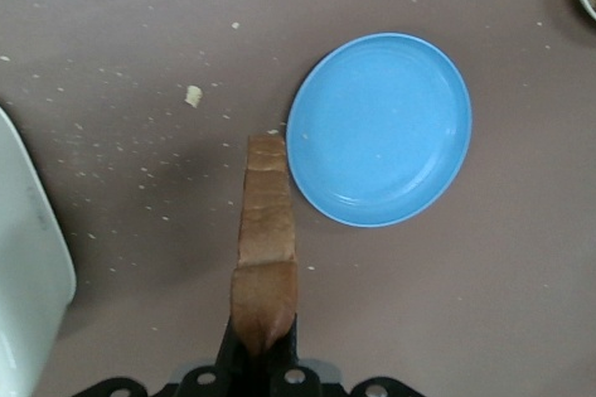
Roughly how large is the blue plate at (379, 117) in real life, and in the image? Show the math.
Physical size ≈ 19.7 cm
Edges: (379, 34), (379, 226)
Size in pixels = 226 − 34 = 192 px
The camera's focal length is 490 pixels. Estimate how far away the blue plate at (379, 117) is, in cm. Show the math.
Distance = focal length × physical size ÷ size in pixels = 490 × 19.7 ÷ 192 = 50.3 cm
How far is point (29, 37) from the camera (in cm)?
40.5
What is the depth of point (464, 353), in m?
0.623
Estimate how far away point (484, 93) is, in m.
0.530
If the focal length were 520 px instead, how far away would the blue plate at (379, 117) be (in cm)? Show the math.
Distance = focal length × physical size ÷ size in pixels = 520 × 19.7 ÷ 192 = 53.4 cm
